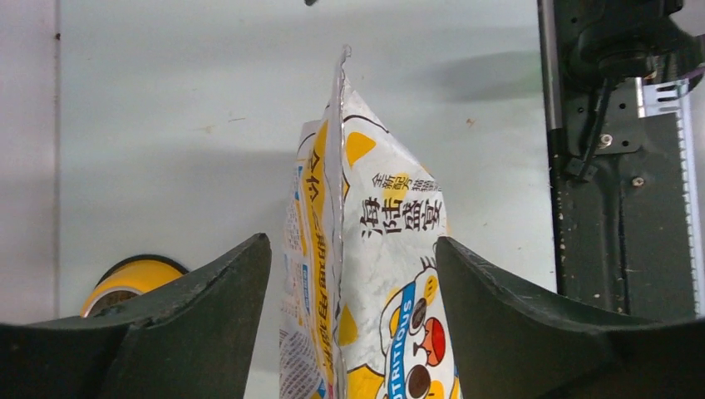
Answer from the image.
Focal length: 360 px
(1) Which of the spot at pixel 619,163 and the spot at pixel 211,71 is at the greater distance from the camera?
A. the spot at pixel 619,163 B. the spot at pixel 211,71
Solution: B
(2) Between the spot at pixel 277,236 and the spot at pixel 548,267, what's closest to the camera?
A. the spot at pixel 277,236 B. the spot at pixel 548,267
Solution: B
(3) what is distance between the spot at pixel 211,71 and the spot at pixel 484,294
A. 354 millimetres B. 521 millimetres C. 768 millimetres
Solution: B
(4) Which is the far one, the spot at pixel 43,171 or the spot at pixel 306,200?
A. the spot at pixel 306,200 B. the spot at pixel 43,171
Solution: B
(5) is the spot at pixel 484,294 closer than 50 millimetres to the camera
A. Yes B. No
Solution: B
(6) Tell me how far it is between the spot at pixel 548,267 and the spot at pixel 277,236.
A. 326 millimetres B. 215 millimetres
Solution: A
